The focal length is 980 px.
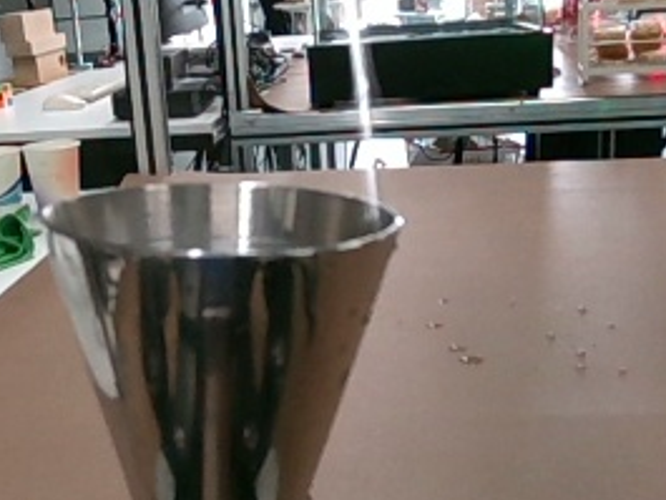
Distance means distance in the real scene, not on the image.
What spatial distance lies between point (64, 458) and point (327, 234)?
0.485 meters

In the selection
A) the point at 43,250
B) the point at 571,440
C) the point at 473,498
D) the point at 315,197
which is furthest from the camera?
the point at 43,250

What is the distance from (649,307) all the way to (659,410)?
19.0 cm

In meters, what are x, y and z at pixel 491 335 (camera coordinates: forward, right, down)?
(0.736, 0.117, 0.064)

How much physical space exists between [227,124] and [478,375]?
1371 mm

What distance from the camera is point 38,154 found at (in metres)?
1.218

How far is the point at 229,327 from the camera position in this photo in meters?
0.115

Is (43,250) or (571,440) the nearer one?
(571,440)

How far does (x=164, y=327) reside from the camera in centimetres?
11.5

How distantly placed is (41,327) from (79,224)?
710mm

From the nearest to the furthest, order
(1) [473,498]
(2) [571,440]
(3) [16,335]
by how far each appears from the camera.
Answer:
1. (1) [473,498]
2. (2) [571,440]
3. (3) [16,335]

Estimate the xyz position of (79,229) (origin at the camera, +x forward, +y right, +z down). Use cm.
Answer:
(12.5, -3.3, -0.3)

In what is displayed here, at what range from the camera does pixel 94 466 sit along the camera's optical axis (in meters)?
0.568

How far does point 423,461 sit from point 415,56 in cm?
149.1

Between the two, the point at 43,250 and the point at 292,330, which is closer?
the point at 292,330

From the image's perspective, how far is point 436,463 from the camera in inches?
21.76

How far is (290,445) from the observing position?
126 millimetres

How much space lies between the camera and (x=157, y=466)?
0.126m

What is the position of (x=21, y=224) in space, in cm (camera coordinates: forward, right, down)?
(106.5, -34.7, -2.8)

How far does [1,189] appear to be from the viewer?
122.7cm

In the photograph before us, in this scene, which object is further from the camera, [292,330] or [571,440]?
[571,440]

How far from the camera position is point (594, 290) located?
0.826 metres
